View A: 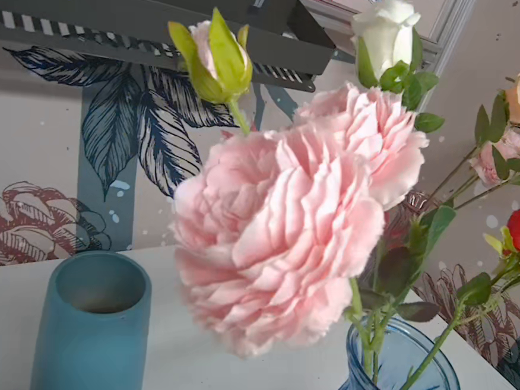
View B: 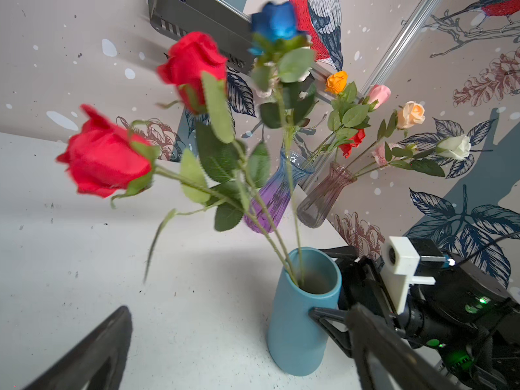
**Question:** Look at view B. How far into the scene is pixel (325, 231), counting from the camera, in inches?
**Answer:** It's 33.5 in away.

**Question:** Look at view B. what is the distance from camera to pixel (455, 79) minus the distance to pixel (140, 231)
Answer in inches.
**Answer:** 10.2 in behind.

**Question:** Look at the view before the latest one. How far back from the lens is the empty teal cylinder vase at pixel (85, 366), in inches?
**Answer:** Close to 11.6 in.

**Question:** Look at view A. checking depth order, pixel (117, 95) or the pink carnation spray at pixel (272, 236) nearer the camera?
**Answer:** It looks like the pink carnation spray at pixel (272, 236) is nearer.

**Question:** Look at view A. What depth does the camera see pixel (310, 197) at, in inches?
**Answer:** The camera is 4.7 in from pixel (310, 197).

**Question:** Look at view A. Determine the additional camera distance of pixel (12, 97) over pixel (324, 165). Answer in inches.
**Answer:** Just about 15.3 in.

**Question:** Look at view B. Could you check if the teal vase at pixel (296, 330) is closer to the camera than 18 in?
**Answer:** Yep

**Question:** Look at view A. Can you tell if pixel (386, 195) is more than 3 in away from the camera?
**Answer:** Yep

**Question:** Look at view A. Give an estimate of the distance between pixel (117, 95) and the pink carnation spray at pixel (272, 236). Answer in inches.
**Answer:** Somewhere around 20.7 in.

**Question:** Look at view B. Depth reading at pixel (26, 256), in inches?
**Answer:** Depth: 12.0 in.

